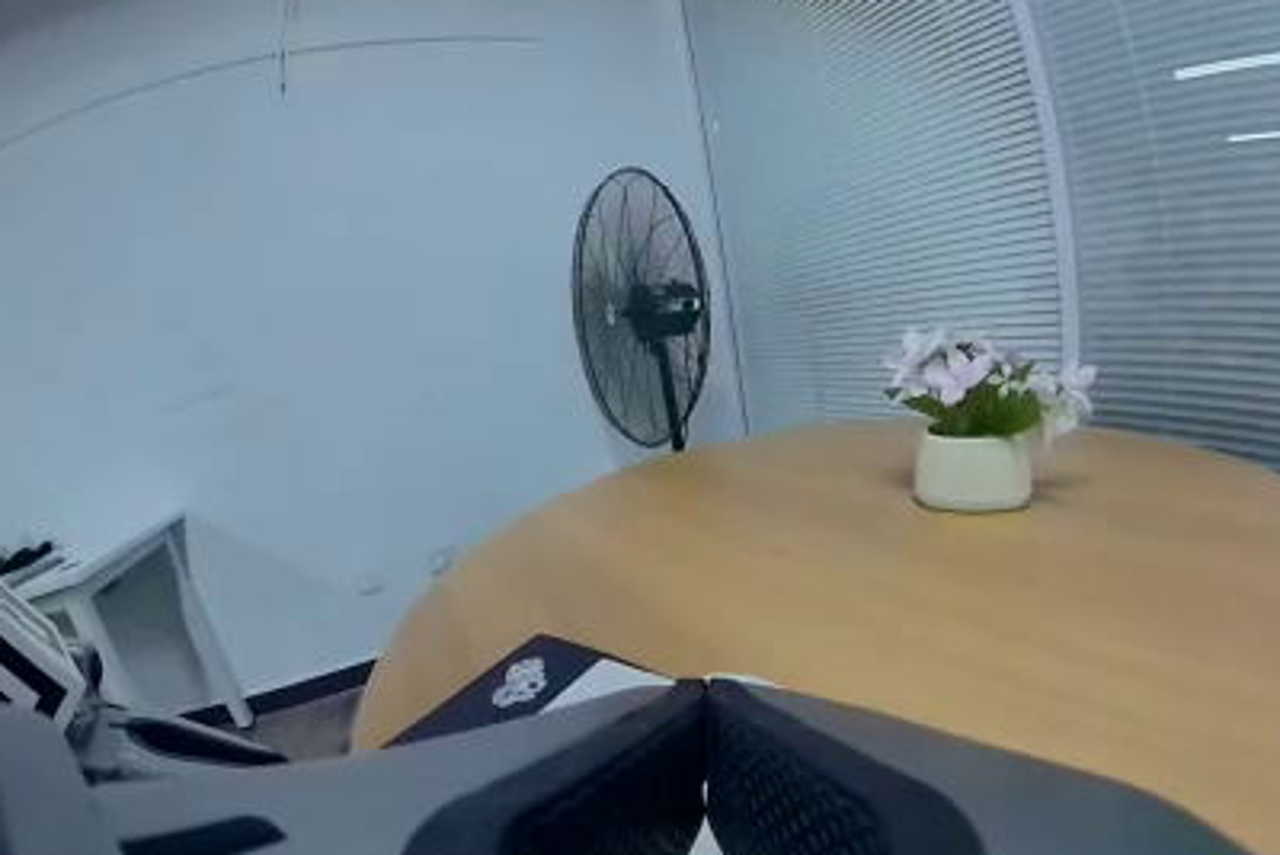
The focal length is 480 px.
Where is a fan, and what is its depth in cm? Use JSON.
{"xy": [638, 267], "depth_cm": 136.4}
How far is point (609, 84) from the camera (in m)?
1.584
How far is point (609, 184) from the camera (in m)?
1.277
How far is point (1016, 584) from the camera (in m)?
0.325
